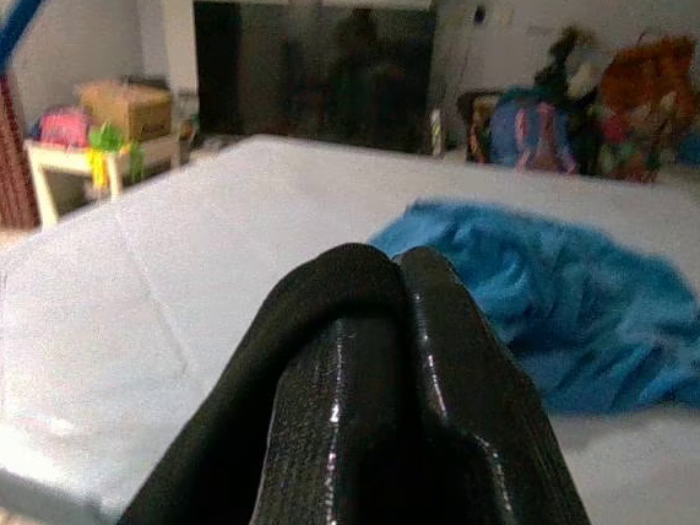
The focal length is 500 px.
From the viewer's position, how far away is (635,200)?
0.862m

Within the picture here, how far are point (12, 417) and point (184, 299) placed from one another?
151 millimetres

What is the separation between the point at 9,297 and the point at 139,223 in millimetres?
173

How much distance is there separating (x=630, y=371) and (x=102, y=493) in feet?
1.028

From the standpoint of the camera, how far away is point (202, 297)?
42.3 centimetres

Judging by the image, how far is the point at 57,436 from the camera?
0.279 metres

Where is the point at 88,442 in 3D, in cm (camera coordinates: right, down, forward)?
(-14.5, 10.0, 27.7)

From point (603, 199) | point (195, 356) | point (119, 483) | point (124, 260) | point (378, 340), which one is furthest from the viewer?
point (603, 199)

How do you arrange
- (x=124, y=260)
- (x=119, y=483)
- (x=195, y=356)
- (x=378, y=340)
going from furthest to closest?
1. (x=124, y=260)
2. (x=195, y=356)
3. (x=119, y=483)
4. (x=378, y=340)

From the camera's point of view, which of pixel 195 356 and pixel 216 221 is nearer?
pixel 195 356

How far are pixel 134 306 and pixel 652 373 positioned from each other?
381mm

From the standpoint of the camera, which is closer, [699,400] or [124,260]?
[699,400]

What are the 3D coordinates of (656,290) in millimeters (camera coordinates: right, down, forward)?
(249, 22, 404)

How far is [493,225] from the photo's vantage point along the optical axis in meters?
0.334

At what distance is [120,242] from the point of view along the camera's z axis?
1.672 ft

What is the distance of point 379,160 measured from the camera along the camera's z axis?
0.894 metres

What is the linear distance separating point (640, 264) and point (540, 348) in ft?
0.539

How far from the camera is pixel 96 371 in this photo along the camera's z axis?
13.01 inches

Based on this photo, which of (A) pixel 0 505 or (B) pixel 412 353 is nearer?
(B) pixel 412 353

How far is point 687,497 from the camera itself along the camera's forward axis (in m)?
0.266

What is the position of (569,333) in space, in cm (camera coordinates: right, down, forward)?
(14.5, 4.6, 32.9)

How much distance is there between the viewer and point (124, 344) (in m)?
0.358

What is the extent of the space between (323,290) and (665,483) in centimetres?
29.3
